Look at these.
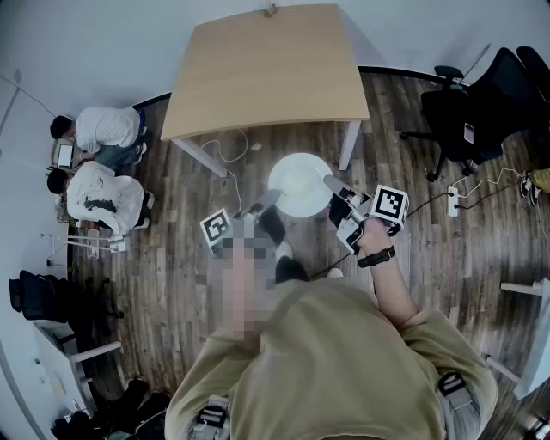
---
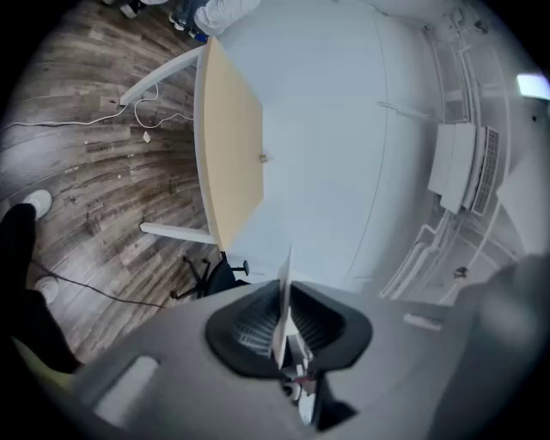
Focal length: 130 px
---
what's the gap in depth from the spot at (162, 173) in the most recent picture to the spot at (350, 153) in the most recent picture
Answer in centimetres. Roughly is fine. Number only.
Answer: 39
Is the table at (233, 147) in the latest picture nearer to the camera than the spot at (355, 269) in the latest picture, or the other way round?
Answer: table at (233, 147) in the latest picture
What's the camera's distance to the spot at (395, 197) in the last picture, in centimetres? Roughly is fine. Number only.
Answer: 139
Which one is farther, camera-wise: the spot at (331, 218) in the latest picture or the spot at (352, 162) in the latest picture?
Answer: spot at (331, 218) in the latest picture
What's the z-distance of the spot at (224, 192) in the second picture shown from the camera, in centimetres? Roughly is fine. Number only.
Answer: 61
